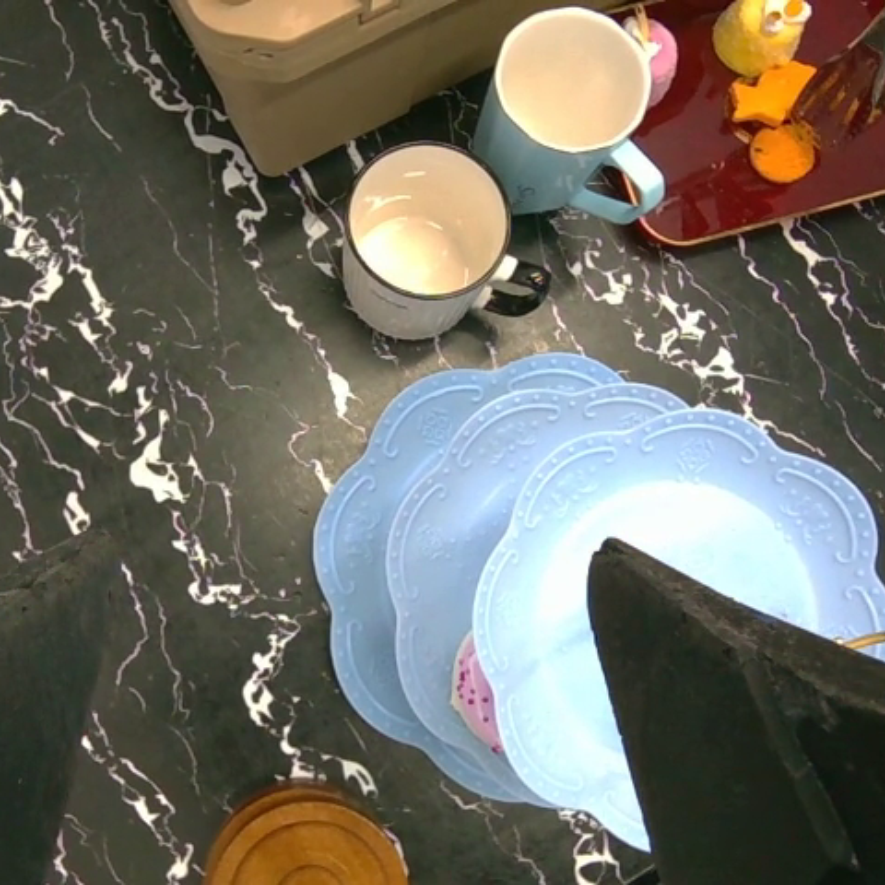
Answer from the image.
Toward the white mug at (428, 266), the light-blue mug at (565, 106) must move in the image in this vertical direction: down.
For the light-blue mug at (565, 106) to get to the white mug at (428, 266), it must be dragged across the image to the left.
